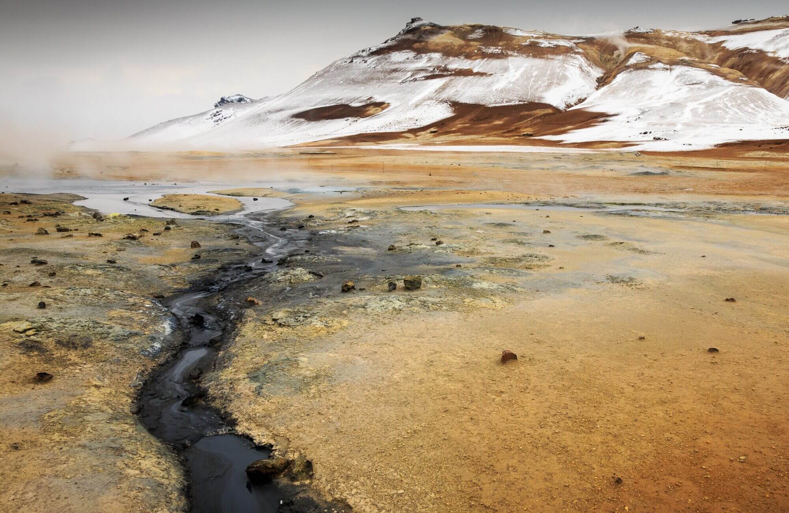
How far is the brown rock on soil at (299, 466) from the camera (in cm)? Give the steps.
Edge pixels: (286, 471), (313, 471)
Real size ~ 23.3 cm
Apparent size = 313 - 286 = 27 px
Focal length ~ 490 px
Distance from the camera = focal length * real size / apparent size = 490 * 23.3 / 27 = 422.9 cm
